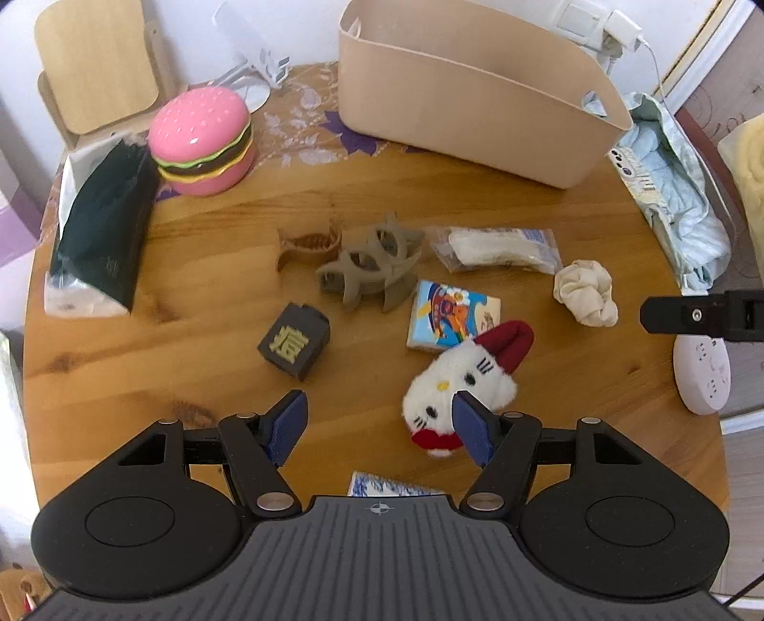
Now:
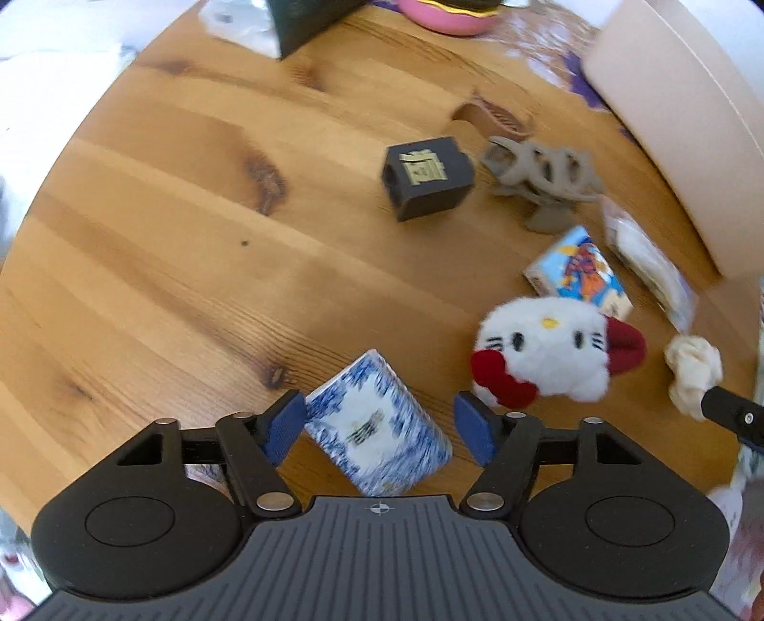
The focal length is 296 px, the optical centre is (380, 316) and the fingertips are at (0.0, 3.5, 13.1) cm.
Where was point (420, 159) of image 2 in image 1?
[283, 339]
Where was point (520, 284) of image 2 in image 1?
[411, 355]
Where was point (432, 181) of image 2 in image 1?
[302, 349]
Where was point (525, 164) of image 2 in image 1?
[352, 274]
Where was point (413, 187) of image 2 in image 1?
[294, 364]
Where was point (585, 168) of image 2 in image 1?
[396, 233]
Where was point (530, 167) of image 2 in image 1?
[357, 273]
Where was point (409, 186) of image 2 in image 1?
[291, 365]
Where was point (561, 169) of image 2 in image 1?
[380, 253]
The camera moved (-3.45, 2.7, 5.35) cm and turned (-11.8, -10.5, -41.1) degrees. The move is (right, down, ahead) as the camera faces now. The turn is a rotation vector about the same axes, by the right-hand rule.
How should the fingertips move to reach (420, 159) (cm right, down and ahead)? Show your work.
Match in image 1: (283, 339)
Lens distortion: too large to triangulate
Estimated depth ≈ 14.5 cm
Right of the camera ≈ 2.2 cm
Down from the camera ≈ -8.6 cm
From the fingertips = (right, down, depth) - fingertips = (2.2, -8.6, 14.5) - (0.0, 3.5, 13.1) = (2.2, -12.1, 1.4) cm
Between the fingers? no
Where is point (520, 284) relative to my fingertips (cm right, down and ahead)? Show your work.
Match in image 1: (411, 355)
Lens distortion: too large to triangulate
Estimated depth ≈ 16.1 cm
Right of the camera ≈ 8.3 cm
Down from the camera ≈ -1.9 cm
From the fingertips = (right, down, depth) - fingertips = (8.3, -1.9, 16.1) - (0.0, 3.5, 13.1) = (8.3, -5.4, 3.0) cm
Between the fingers? no
